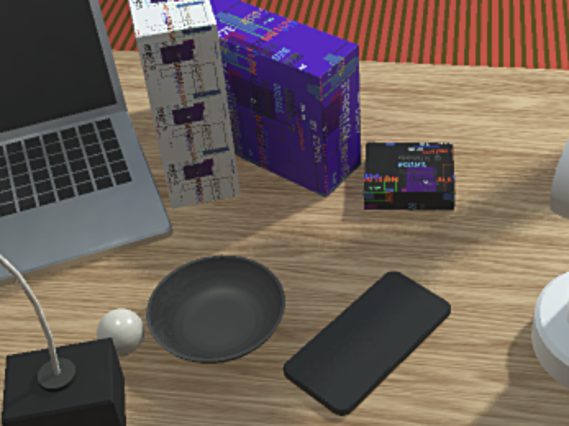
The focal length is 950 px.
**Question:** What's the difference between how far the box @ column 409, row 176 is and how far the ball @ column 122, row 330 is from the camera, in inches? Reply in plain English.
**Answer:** The box @ column 409, row 176 is more remote from the camera than the ball @ column 122, row 330 by 5.0 inches.

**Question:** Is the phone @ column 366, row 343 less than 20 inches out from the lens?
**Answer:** No

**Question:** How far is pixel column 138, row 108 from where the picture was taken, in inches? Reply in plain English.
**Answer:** The estimated depth of pixel column 138, row 108 from the camera is 42.4 inches.

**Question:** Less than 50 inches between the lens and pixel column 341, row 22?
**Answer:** No

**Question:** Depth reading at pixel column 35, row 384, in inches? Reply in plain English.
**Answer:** The distance from the camera to pixel column 35, row 384 comes out to 29.0 inches.

